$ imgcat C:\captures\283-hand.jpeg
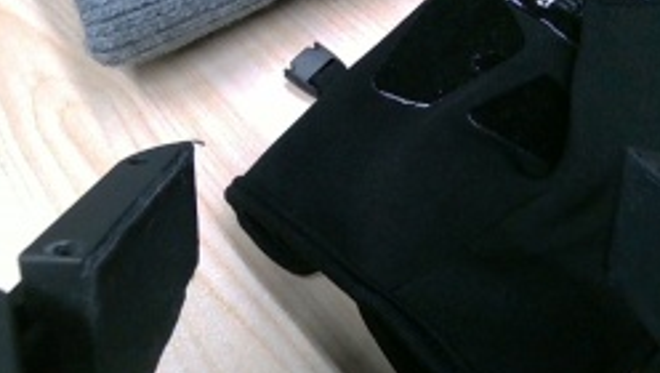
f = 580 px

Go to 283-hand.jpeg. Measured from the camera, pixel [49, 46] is 17.6 cm away.
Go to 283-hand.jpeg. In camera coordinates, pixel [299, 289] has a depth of 13.6 cm.
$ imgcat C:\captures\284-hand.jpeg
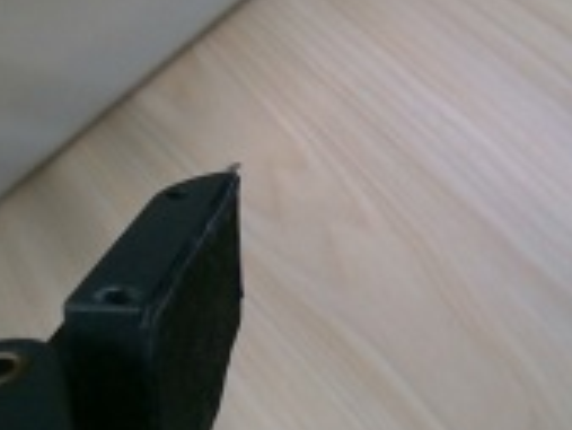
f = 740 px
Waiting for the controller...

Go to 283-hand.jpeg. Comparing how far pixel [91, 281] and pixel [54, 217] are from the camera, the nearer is pixel [91, 281].
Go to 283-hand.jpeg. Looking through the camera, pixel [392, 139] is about 13.8 cm away.
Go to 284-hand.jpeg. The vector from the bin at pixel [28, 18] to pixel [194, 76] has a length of 8.3 cm.
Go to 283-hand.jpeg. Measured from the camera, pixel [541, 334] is 11.1 cm away.
